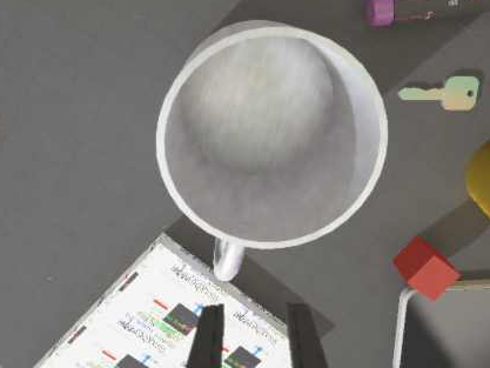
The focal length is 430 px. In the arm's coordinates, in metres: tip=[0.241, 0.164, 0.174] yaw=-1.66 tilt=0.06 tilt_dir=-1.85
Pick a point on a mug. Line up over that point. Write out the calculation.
Mug: pixel (269, 138)
Going straight down, the gripper lands at: (236, 138)
Offset right in the picture ≈ 0.019 m
Offset up in the picture ≈ -0.001 m
Picture right, in the arm's axes = (cos(yaw), sin(yaw)) = (cos(-1.66), sin(-1.66)) = (-0.089, -0.996)
Picture up, in the arm's axes = (-sin(yaw), cos(yaw)) = (0.996, -0.089)
Move = offset right * picture right + offset up * picture up = 0.019 * (-0.089, -0.996) + (-0.001) * (0.996, -0.089) = (-0.003, -0.019) m
New position = tip + move = (0.241, 0.164) + (-0.003, -0.019) = (0.238, 0.145) m
Length of the move = sqrt((-0.003)^2 + (-0.019)^2) = 0.019 m
Lined up already (within 0.02 m)? 0.019 < 0.02, so yes
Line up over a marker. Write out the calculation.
Marker: pixel (450, 1)
Going straight down, the gripper lands at: (236, 138)
Offset right in the picture ≈ 0.112 m
Offset up in the picture ≈ 0.071 m
Picture right, in the arm's axes = (cos(yaw), sin(yaw)) = (cos(-1.66), sin(-1.66)) = (-0.089, -0.996)
Picture up, in the arm's axes = (-sin(yaw), cos(yaw)) = (0.996, -0.089)
Move = offset right * picture right + offset up * picture up = 0.112 * (-0.089, -0.996) + 0.071 * (0.996, -0.089) = (0.061, -0.118) m
New position = tip + move = (0.241, 0.164) + (0.061, -0.118) = (0.302, 0.046) m
Length of the move = sqrt(0.061^2 + (-0.118)^2) = 0.133 m
Lined up already (within 0.02 m)? 0.133 >= 0.02, so no
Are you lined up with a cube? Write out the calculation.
Cube: pixel (425, 268)
Going straight down, the gripper lands at: (236, 138)
Offset right in the picture ≈ 0.111 m
Offset up in the picture ≈ -0.080 m
Picture right, in the arm's axes = (cos(yaw), sin(yaw)) = (cos(-1.66), sin(-1.66)) = (-0.089, -0.996)
Picture up, in the arm's axes = (-sin(yaw), cos(yaw)) = (0.996, -0.089)
Move = offset right * picture right + offset up * picture up = 0.111 * (-0.089, -0.996) + (-0.080) * (0.996, -0.089) = (-0.090, -0.103) m
New position = tip + move = (0.241, 0.164) + (-0.090, -0.103) = (0.151, 0.061) m
Length of the move = sqrt((-0.090)^2 + (-0.103)^2) = 0.137 m
Lined up (within 0.02 m)? 0.137 >= 0.02, so no
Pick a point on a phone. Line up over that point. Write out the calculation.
Phone: pixel (475, 326)
Going straight down, the gripper lands at: (236, 138)
Offset right in the picture ≈ 0.159 m
Offset up in the picture ≈ -0.140 m
Picture right, in the arm's axes = (cos(yaw), sin(yaw)) = (cos(-1.66), sin(-1.66)) = (-0.089, -0.996)
Picture up, in the arm's axes = (-sin(yaw), cos(yaw)) = (0.996, -0.089)
Move = offset right * picture right + offset up * picture up = 0.159 * (-0.089, -0.996) + (-0.140) * (0.996, -0.089) = (-0.154, -0.146) m
New position = tip + move = (0.241, 0.164) + (-0.154, -0.146) = (0.087, 0.018) m
Length of the move = sqrt((-0.154)^2 + (-0.146)^2) = 0.212 m
Lined up already (within 0.02 m)? 0.212 >= 0.02, so no
